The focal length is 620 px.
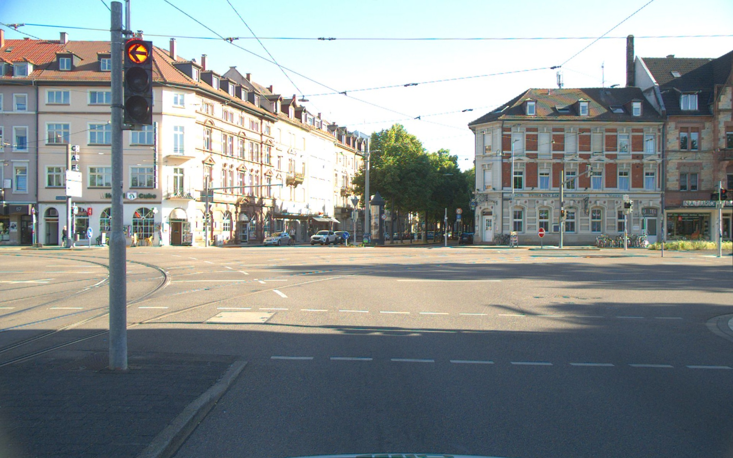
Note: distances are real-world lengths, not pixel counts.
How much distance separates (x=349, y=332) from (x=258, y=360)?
2.02m

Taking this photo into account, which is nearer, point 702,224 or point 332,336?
point 332,336

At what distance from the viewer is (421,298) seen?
1276 centimetres

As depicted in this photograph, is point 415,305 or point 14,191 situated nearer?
point 415,305

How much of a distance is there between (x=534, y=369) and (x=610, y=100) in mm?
59912

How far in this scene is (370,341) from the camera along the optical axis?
8.03m

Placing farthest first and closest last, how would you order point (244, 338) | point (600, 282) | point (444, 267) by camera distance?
1. point (444, 267)
2. point (600, 282)
3. point (244, 338)

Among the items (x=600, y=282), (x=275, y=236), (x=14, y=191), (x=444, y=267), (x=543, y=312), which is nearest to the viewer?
(x=543, y=312)

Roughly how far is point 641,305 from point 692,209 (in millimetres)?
52483

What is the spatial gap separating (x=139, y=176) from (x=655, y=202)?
4838cm

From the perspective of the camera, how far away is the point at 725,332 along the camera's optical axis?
9.42 m

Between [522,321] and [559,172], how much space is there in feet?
167

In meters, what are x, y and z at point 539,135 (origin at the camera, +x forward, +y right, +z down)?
(58.02, 15.71, -8.05)

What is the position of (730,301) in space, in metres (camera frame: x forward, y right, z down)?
(13.01, 7.56, 1.54)

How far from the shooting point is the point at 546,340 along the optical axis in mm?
8487

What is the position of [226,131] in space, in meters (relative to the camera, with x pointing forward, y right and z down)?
(64.98, -15.44, -9.48)

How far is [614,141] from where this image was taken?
5817 centimetres

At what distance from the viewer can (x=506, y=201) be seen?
2280 inches

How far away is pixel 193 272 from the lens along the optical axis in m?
19.0

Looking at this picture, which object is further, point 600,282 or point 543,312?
point 600,282

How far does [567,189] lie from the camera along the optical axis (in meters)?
58.2

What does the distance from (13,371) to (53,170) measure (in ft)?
191

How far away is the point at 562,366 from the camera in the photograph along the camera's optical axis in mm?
6845
